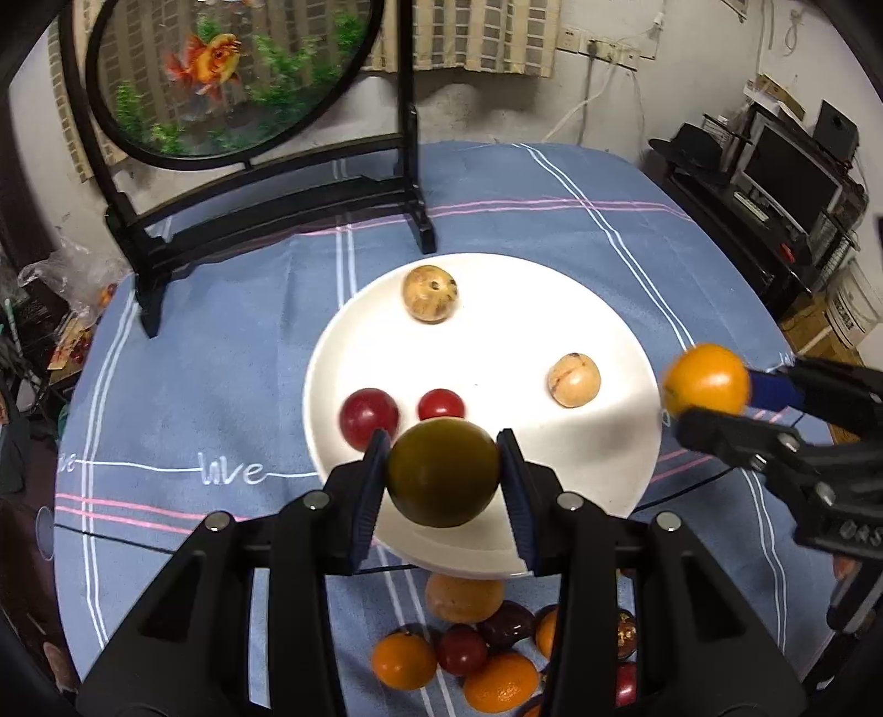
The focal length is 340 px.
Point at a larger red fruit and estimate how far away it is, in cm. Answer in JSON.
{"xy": [368, 416], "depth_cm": 19.6}
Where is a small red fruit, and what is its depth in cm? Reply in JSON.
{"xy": [440, 404], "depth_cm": 21.2}
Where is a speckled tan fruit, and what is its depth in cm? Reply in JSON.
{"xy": [430, 292], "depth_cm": 26.3}
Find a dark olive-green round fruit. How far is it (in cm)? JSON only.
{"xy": [443, 472], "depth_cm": 9.6}
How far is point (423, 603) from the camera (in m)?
0.169
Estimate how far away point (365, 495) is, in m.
0.084
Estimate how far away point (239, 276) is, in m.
0.320
